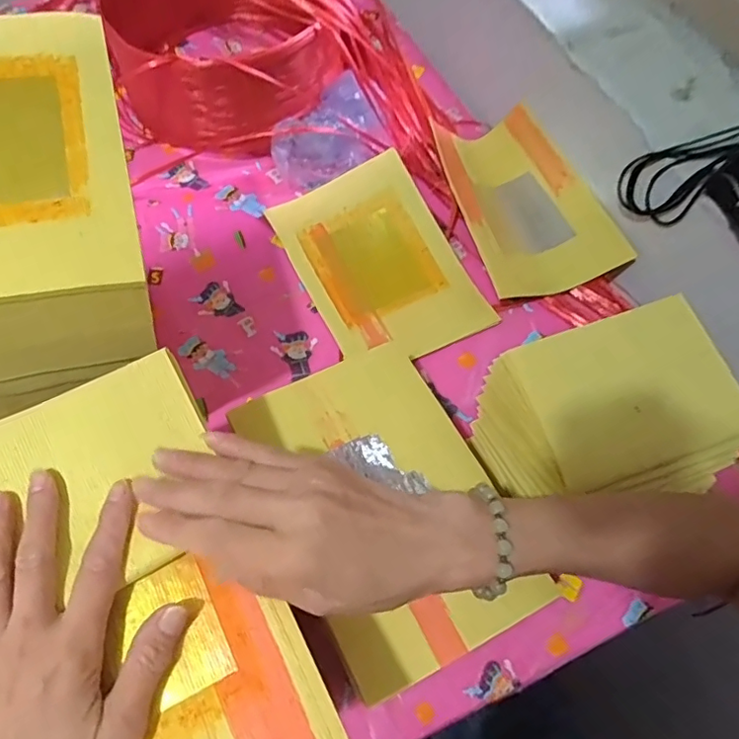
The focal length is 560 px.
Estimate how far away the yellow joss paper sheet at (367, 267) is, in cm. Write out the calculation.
Opposite edges: (334, 179), (433, 352)
True size ≈ 21.4 cm
Size in pixels = √((433 − 334)² + (352 − 179)²) = 199 px
Distance from the camera = focal length × true size / size in pixels = 560 × 21.4 / 199 = 60.2 cm
